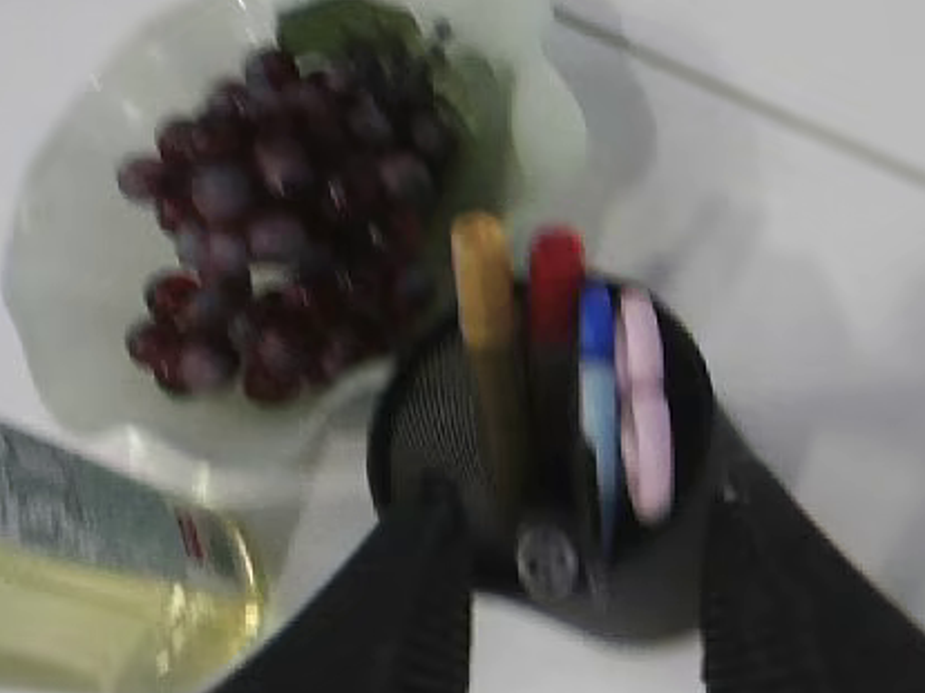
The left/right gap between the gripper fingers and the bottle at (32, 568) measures 13.4 cm left.
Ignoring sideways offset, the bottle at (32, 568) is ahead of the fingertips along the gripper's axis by 12.2 cm.
